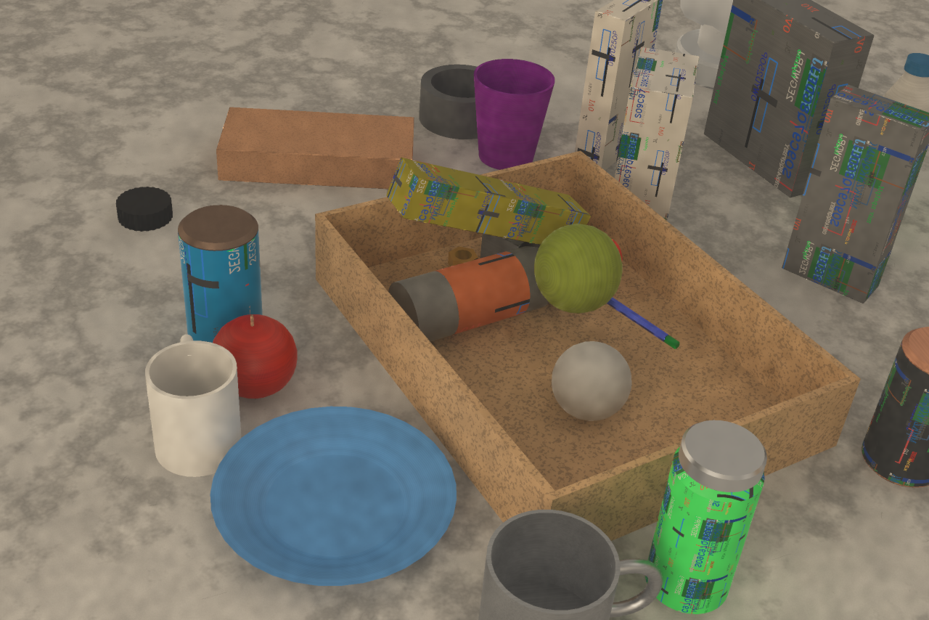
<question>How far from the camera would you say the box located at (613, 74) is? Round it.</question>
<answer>124cm</answer>
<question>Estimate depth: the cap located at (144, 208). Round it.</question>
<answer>116cm</answer>
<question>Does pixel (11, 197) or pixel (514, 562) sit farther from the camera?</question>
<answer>Pixel (11, 197)</answer>
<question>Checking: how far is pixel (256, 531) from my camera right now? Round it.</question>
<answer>85cm</answer>
